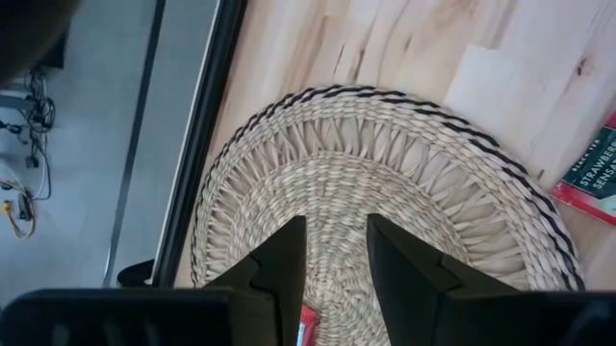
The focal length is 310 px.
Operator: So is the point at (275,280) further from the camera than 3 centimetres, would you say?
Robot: Yep
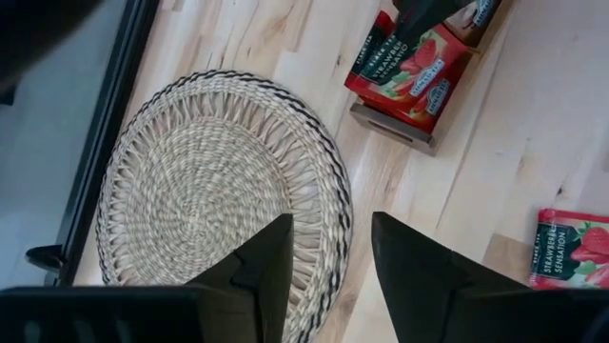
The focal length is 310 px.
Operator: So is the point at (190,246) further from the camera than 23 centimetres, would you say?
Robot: Yep
